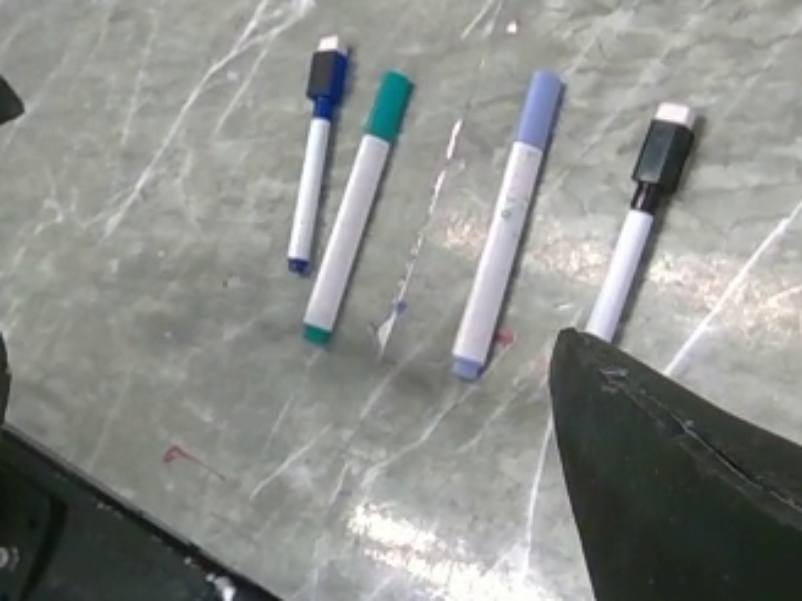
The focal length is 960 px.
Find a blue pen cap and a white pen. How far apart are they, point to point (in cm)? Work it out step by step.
Blue pen cap: pixel (541, 108), depth ≈ 37.2 cm
White pen: pixel (470, 353), depth ≈ 36.1 cm
Gap in the image plane ≈ 9.8 cm
Depth gap = 37.2 − 36.1 = 1.1 cm
Straight-line distance = √(gap in the image plane² + depth gap²) = √(9.8² + 1.1²) = 9.9 cm
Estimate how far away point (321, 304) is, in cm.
41.5
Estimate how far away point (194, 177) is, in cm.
49.6
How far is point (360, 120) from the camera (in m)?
0.437
